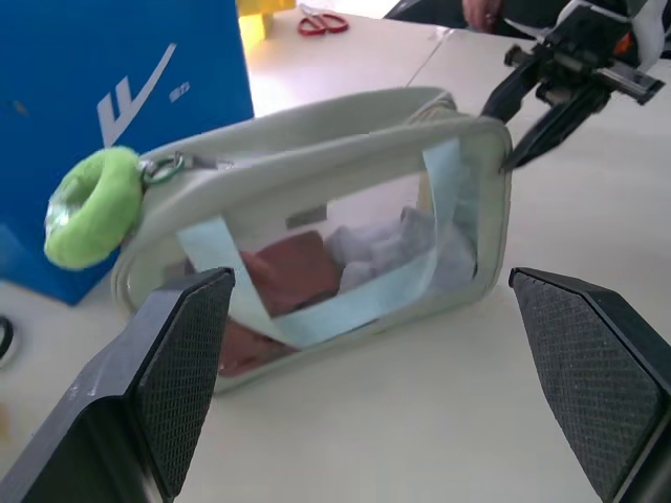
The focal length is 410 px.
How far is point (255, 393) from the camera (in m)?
0.286
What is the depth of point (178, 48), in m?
0.371
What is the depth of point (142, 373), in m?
0.061
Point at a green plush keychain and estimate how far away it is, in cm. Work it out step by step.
Pixel: (96, 201)
Edge pixels: (57, 264), (132, 152)
Size in the image = sqrt((132 - 57)**2 + (264 - 152)**2) = 135 px
Real size ~ 6.5 cm
Distance = focal length * real size / size in the image = 410 * 6.5 / 135 = 19.7 cm
